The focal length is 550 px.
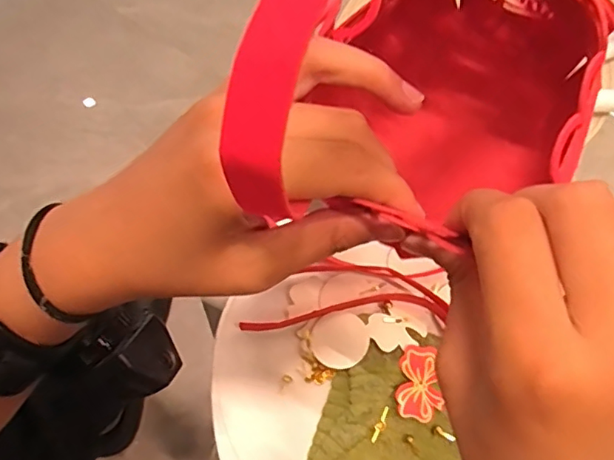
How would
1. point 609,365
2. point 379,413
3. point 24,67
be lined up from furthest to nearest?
1. point 24,67
2. point 379,413
3. point 609,365

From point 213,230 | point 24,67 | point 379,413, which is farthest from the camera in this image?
point 24,67

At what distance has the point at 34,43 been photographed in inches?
39.16

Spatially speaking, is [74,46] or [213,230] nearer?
[213,230]

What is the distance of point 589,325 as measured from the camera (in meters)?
0.140

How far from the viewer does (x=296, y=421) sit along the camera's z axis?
385 mm

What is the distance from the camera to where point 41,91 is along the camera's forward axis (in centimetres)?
99.3

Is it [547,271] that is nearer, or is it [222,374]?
[547,271]

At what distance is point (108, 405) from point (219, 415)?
0.088 meters

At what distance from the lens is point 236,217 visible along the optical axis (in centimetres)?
18.2

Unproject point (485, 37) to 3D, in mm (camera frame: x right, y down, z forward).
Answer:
(84, -90, 257)

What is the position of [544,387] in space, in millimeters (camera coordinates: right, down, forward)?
(61, 40, 140)

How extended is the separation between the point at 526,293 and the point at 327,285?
276mm

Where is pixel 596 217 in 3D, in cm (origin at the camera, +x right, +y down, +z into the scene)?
(7.7, -0.3, 14.5)

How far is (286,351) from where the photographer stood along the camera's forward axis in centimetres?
40.3

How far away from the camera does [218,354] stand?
0.394 meters

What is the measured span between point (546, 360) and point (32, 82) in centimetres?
105.8

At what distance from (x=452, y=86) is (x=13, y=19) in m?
1.029

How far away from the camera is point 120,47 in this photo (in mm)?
1012

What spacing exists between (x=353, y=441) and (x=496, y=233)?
0.854ft

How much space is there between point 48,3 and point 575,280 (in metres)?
1.104

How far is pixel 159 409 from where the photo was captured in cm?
77.4

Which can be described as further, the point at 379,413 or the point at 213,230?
the point at 379,413
